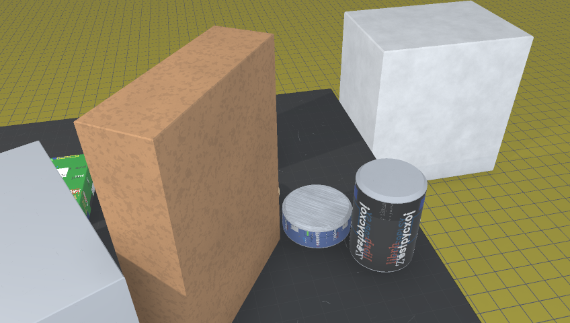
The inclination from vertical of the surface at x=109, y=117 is 90 degrees.
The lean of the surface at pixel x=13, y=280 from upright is 90 degrees.
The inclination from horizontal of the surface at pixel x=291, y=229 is 90 degrees.
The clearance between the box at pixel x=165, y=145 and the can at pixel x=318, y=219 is 0.3 inches.
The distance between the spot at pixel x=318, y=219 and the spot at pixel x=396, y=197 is 4.5 inches.
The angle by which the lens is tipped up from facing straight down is 54 degrees.
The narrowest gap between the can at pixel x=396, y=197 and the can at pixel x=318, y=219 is 0.2 inches.
